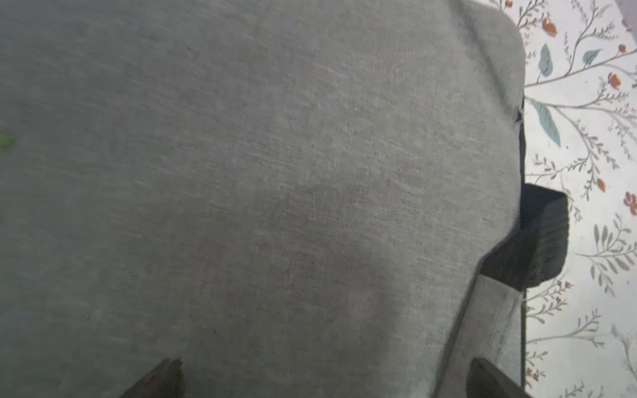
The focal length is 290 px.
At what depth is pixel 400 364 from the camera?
0.376 ft

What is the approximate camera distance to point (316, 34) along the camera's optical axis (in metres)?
0.142

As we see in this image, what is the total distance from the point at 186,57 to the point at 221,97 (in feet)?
0.071

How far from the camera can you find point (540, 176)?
183mm

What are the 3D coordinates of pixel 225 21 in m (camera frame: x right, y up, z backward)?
(-0.040, 0.073, -0.135)

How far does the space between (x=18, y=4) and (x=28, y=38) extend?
0.57 inches

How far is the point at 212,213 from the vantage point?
0.377 ft

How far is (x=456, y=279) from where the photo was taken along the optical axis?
0.131 meters

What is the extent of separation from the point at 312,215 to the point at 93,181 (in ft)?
0.259

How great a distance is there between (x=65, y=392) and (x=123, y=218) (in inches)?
2.08

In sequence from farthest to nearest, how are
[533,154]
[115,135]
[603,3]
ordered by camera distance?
[603,3], [533,154], [115,135]

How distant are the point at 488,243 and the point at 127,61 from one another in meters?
0.177

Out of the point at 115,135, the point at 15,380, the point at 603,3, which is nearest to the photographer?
the point at 15,380

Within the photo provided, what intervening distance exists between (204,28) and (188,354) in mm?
123

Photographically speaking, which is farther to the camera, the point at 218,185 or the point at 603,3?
the point at 603,3

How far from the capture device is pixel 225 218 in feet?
0.379

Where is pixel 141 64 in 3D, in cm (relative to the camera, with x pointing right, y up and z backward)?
(-7.0, 5.0, -12.4)

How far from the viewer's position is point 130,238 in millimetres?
108

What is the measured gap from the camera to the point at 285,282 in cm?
11.4

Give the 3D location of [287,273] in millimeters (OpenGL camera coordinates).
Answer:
(-12, -27, -114)

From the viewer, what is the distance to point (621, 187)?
196mm

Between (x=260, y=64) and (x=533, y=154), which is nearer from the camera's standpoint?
(x=260, y=64)

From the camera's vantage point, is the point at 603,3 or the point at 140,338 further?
the point at 603,3
